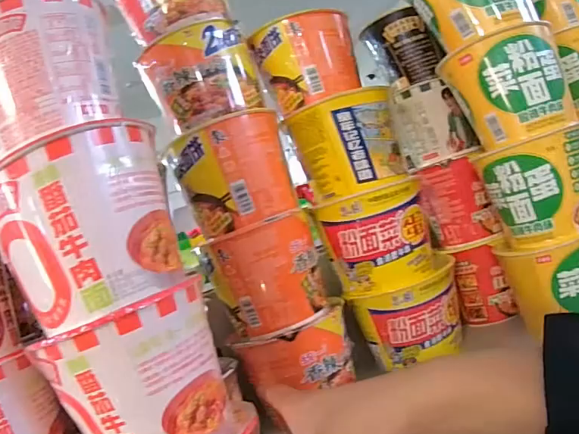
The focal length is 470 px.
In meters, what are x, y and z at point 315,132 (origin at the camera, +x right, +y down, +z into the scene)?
(0.029, -0.094, 0.511)

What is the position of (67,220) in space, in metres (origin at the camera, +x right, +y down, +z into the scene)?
(-0.122, 0.000, 0.237)

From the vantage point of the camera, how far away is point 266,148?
1.597 feet

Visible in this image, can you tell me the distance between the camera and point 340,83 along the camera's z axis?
0.522 metres

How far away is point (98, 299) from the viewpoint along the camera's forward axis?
0.791 feet

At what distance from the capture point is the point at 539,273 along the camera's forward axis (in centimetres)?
43.0

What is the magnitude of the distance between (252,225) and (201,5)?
9.98 inches

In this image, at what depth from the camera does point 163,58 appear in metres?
0.467

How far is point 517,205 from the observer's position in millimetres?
439

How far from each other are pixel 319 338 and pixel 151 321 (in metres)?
0.240

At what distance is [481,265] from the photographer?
562 millimetres

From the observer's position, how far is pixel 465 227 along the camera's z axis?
0.582 m

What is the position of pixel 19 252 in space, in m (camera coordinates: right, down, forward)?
(-0.160, 0.017, 0.244)

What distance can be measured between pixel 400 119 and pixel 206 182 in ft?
0.948

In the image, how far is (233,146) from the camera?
0.464 meters
